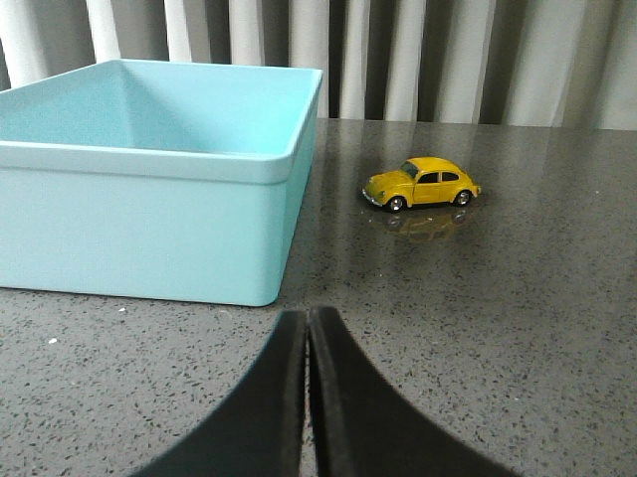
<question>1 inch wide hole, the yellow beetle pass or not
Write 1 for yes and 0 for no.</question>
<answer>0</answer>
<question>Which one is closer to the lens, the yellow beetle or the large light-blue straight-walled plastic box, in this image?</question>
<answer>the large light-blue straight-walled plastic box</answer>
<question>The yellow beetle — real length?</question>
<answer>about 4.0 inches</answer>
